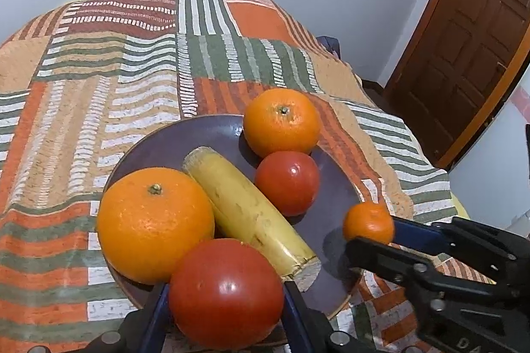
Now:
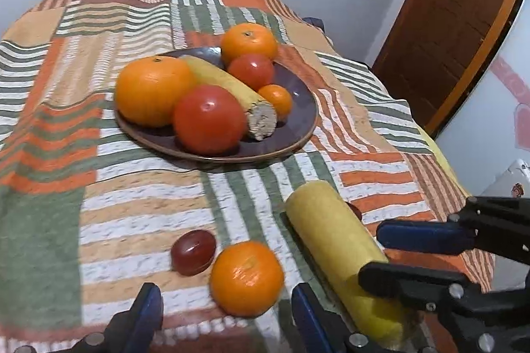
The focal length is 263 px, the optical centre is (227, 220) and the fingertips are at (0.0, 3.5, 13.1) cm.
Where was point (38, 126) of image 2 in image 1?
[9, 250]
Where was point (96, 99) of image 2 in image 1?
[78, 212]
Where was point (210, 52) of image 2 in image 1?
[229, 131]
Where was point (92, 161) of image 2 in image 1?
[82, 328]
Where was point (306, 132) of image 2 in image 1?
[354, 280]
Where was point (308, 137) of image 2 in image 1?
[355, 286]
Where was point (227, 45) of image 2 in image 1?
[254, 126]
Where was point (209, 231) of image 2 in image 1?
out of view
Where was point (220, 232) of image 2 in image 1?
out of view
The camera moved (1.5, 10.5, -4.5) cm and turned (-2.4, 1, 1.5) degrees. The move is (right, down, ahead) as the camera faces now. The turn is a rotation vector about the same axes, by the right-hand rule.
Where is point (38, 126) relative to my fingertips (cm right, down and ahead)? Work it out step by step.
Match in image 1: (9, 250)
Lens distortion: too large to triangulate
Depth by eye ≈ 18.0 cm
Right of the camera ≈ -17.1 cm
Down from the camera ≈ -8.5 cm
From the fingertips = (right, down, depth) - fingertips = (-17.1, -8.5, 18.0) - (0.0, 3.5, 13.1) = (-17.1, -12.0, 4.9) cm
Would closing now pinch that exact spot? no
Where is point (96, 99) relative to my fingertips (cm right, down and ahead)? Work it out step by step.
Match in image 1: (78, 212)
Lens distortion: too large to triangulate
Depth by eye ≈ 20.5 cm
Right of the camera ≈ -12.4 cm
Down from the camera ≈ -11.4 cm
From the fingertips = (right, down, depth) - fingertips = (-12.4, -11.4, 20.5) - (0.0, 3.5, 13.1) = (-12.4, -14.9, 7.4) cm
Would closing now pinch that exact spot? no
